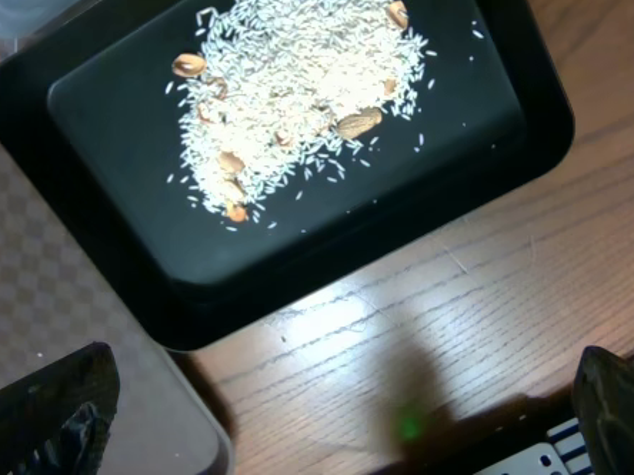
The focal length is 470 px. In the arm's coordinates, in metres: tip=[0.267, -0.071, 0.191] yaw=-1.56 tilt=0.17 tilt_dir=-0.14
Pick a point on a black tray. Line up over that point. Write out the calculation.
Black tray: at (82, 116)
Going straight down, the gripper lands at: (333, 188)
Error right in the image ≈ -0.151 m
Error up in the image ≈ 0.045 m
Image right, in the arm's axes = (cos(yaw), sin(yaw)) = (cos(-1.56), sin(-1.56)) = (0.011, -1.000)
Image up, in the arm's axes = (-sin(yaw), cos(yaw)) = (1.000, 0.011)
Move = error right · image right + error up · image up = -0.151 · (0.011, -1.000) + 0.045 · (1.000, 0.011) = (0.043, 0.151) m
New position = tip + move = (0.267, -0.071) + (0.043, 0.151) = (0.310, 0.080) m
Distance to move = √(0.043² + 0.151²) = 0.157 m
Lined up before the move (within 0.02 m)? 0.157 ≥ 0.02, so no
